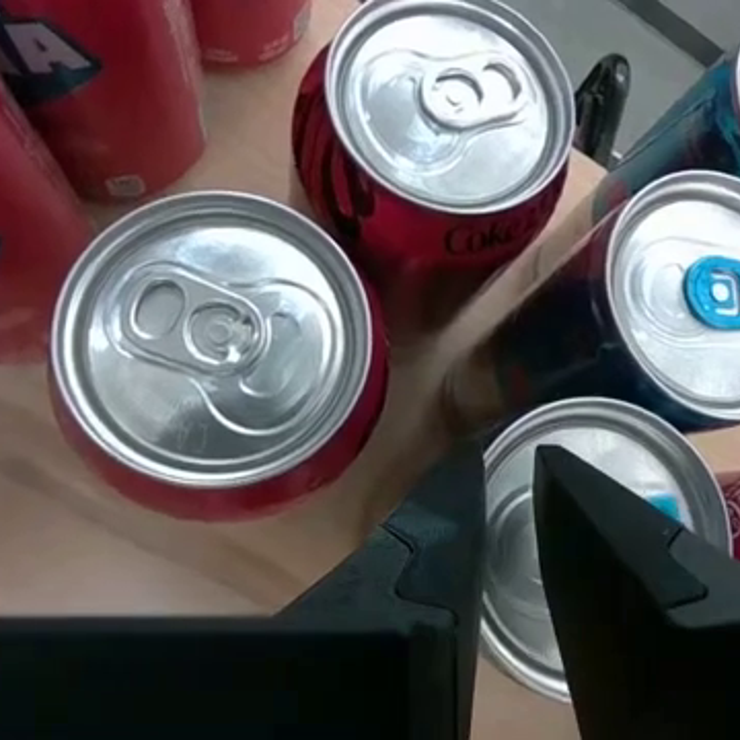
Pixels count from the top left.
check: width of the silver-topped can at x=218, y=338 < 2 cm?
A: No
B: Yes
A
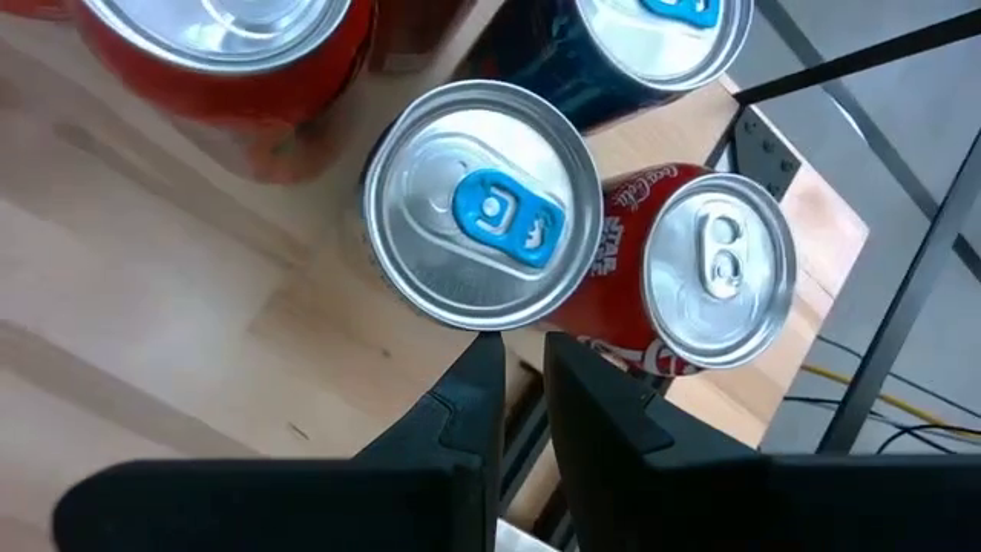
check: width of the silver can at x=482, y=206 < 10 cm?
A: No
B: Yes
B
